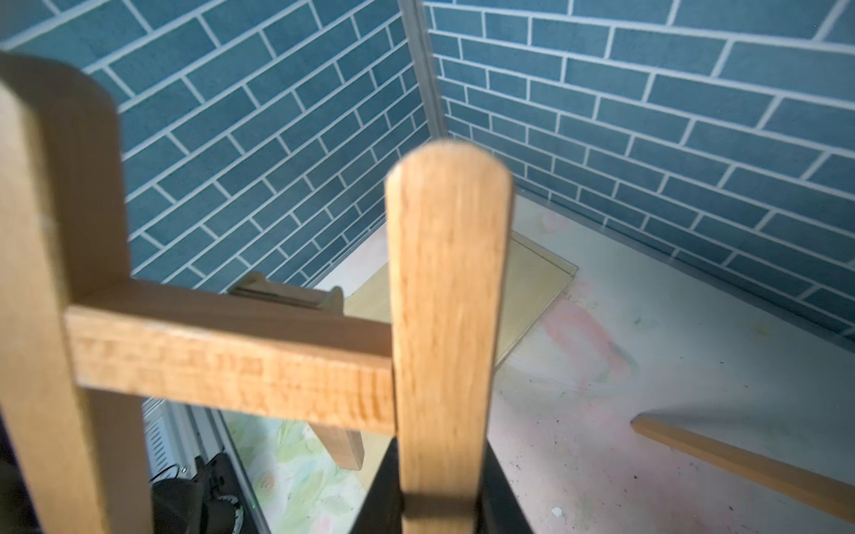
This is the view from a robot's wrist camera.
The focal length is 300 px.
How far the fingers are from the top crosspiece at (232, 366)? Around 0.06 m, I'd say.
